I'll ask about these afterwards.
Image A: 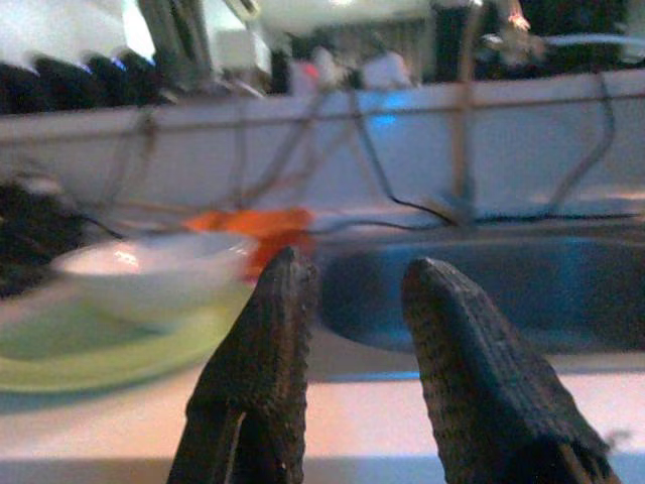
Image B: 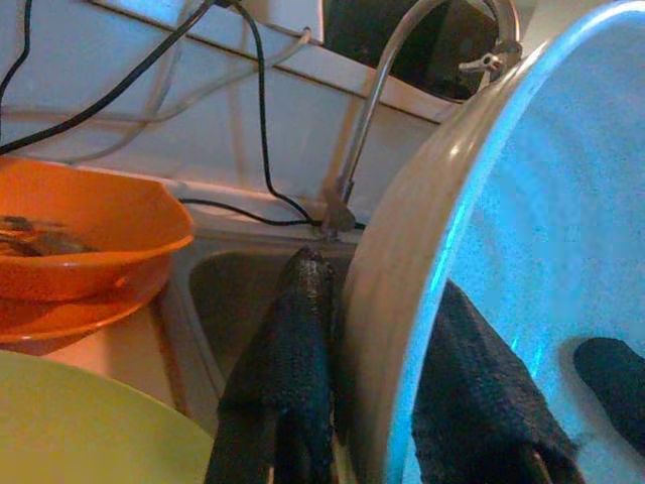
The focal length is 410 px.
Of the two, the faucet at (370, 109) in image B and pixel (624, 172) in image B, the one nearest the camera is pixel (624, 172) in image B.
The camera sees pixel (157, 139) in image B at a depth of 46.9 centimeters.
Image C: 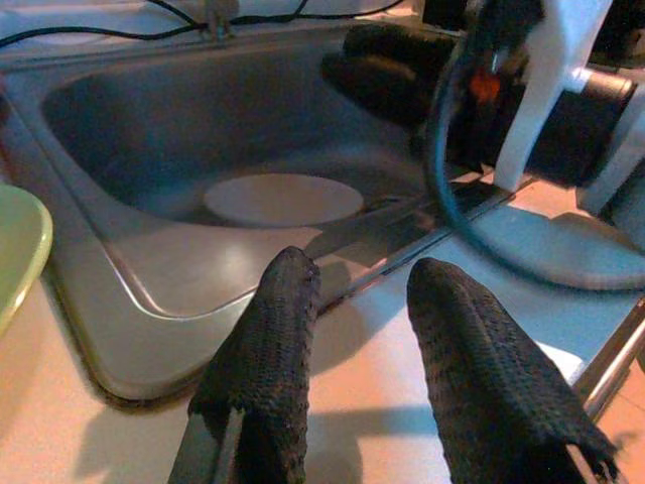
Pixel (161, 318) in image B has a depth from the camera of 30.5 centimeters.
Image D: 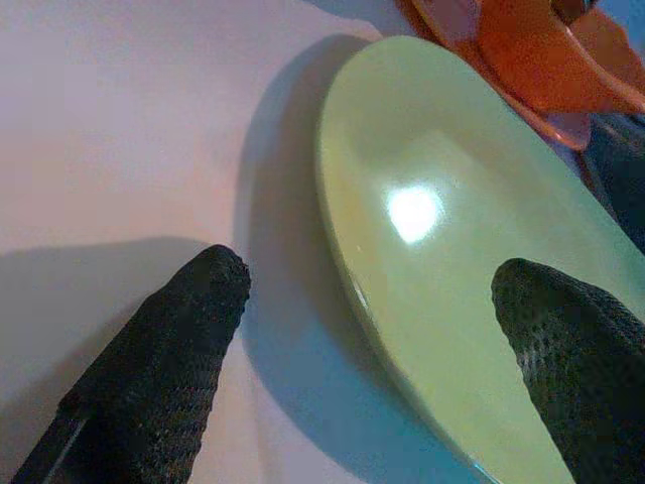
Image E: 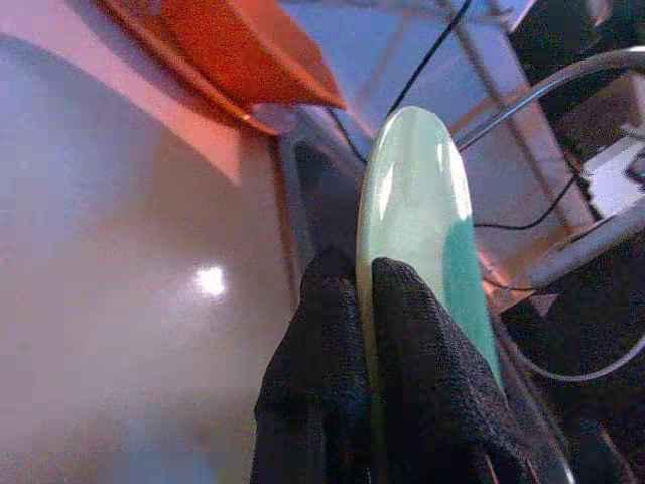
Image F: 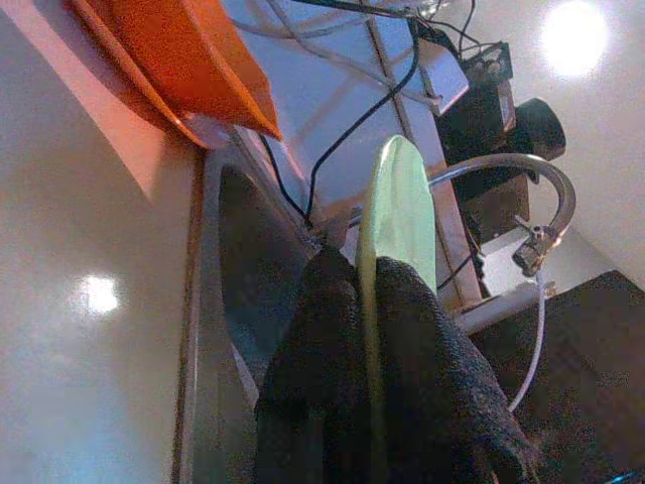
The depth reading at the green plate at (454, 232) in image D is 17.5 centimeters.
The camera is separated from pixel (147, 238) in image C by 16.5 centimeters.
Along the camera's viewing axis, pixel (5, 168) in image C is 22.2 centimeters out.
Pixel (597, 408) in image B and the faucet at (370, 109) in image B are 44.1 centimeters apart.
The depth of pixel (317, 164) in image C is 58.0 centimeters.
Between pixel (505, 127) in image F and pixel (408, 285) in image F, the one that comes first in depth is pixel (408, 285) in image F.
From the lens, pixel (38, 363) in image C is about 12.2 centimeters away.
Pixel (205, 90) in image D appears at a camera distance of 13.4 centimeters.
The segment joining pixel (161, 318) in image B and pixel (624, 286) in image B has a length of 28.2 centimeters.
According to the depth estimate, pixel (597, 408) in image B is 15.2 centimeters from the camera.
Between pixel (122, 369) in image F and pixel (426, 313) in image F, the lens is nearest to pixel (426, 313) in image F.
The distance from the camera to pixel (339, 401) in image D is 11.4 centimeters.
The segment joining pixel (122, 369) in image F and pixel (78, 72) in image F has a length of 14.0 centimeters.
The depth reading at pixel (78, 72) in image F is 18.7 centimeters.
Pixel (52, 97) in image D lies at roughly 10.2 centimeters from the camera.
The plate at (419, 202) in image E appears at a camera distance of 17.6 centimeters.
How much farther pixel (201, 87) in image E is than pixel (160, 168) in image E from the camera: 5.6 centimeters.
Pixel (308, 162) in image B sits 57.1 centimeters from the camera.
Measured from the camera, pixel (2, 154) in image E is 11.9 centimeters away.
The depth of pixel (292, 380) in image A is 6.6 centimeters.
